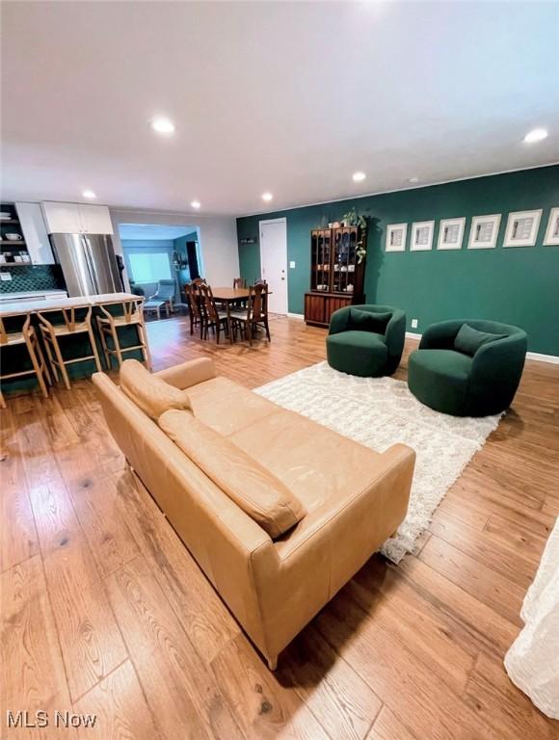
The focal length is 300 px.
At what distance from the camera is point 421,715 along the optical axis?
3.28ft

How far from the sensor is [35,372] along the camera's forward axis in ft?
11.2

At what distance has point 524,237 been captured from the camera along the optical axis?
396 cm

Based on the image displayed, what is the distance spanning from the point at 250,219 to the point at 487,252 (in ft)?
18.1

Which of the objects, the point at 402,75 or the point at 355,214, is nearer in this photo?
the point at 402,75

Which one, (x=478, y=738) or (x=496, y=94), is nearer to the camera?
(x=478, y=738)

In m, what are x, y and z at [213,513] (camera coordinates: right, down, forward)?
(-0.21, 0.45, 0.93)

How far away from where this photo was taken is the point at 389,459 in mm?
1329

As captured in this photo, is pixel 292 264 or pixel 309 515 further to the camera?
pixel 292 264

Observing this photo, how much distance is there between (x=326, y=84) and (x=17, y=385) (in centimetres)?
444

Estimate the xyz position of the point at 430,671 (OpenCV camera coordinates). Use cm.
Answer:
(57, 113, 111)

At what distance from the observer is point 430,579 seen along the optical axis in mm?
1434

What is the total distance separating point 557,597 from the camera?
957mm

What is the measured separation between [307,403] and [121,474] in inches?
68.8

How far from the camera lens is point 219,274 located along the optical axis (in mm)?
8055

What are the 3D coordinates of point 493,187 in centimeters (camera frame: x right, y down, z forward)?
(294, -250, 405)

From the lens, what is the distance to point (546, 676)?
0.97 metres

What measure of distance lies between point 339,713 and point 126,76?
313cm

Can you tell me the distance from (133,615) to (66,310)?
3.51m

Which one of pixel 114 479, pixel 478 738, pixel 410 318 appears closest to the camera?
pixel 478 738

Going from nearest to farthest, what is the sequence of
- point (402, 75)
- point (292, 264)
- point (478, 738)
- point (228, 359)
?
point (478, 738) < point (402, 75) < point (228, 359) < point (292, 264)

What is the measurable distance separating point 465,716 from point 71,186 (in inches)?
236

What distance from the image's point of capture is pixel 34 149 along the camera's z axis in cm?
274
